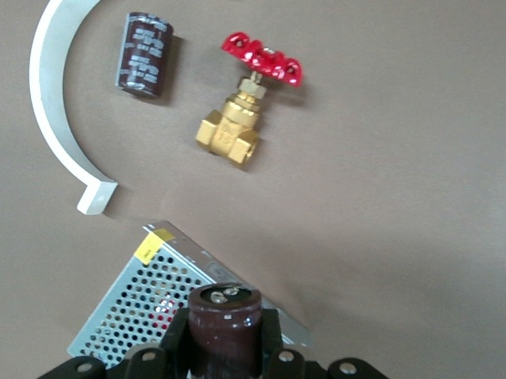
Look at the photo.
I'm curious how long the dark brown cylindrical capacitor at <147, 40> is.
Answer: 4.9 centimetres
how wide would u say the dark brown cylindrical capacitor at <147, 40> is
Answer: 2.8 centimetres
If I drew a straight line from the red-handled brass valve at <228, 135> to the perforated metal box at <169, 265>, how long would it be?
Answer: 8.7 centimetres
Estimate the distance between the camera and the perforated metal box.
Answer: 21.3 centimetres
